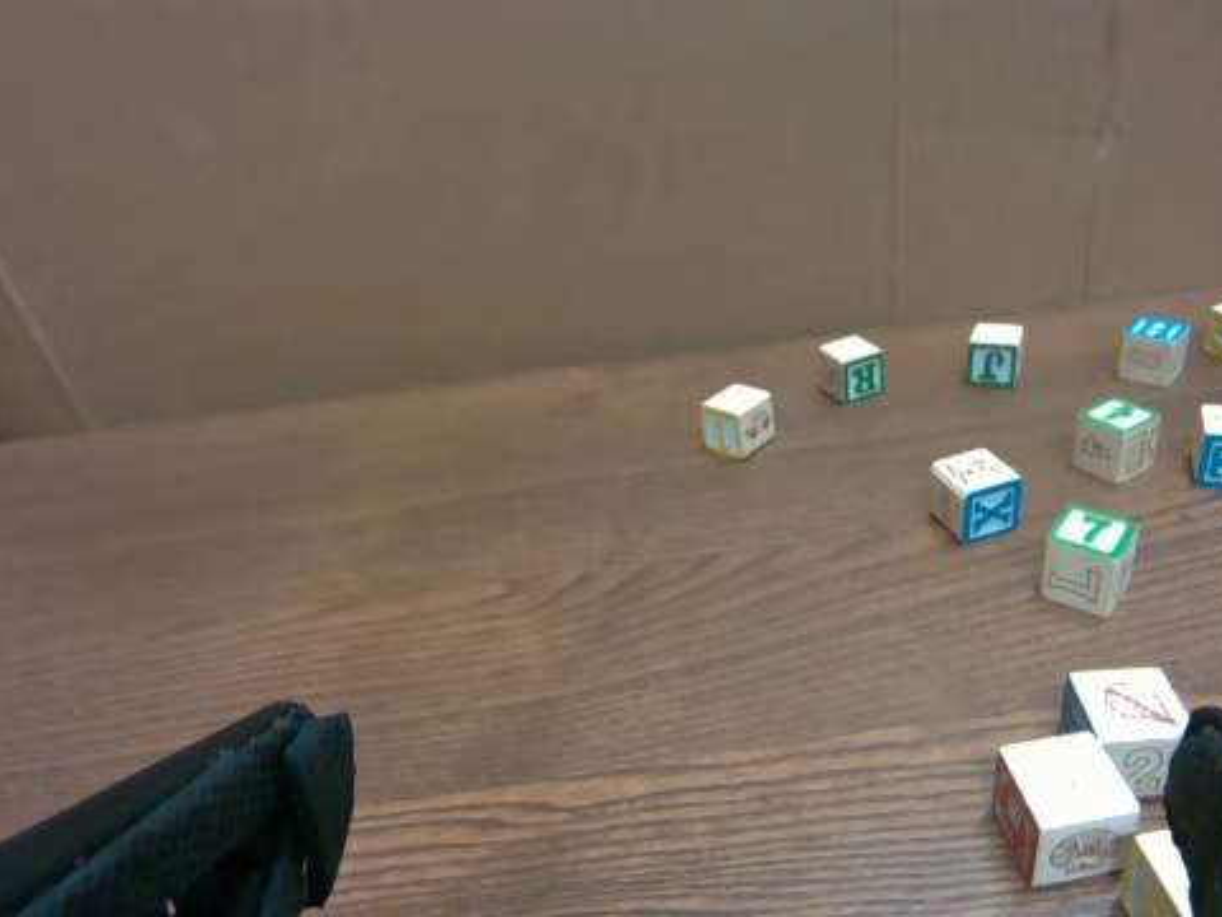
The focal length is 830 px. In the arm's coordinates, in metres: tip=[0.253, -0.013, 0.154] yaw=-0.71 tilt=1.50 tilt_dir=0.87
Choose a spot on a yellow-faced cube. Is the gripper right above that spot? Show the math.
Yellow-faced cube: at (739, 419)
Where the gripper would land: below the picture
Offset right in the picture ≈ -0.008 m
Offset up in the picture ≈ 0.347 m
Picture right, in the arm's axes = (cos(yaw), sin(yaw)) = (cos(-0.71), sin(-0.71)) = (0.758, -0.652)
Picture up, in the arm's axes = (-sin(yaw), cos(yaw)) = (0.652, 0.758)
Move = offset right × picture right + offset up × picture up = -0.008 × (0.758, -0.652) + 0.347 × (0.652, 0.758) = (0.220, 0.268) m
New position = tip + move = (0.253, -0.013) + (0.220, 0.268) = (0.473, 0.255) m
Distance to move = √(0.220² + 0.268²) = 0.347 m
Lined up (within 0.02 m)? 0.347 ≥ 0.02, so no
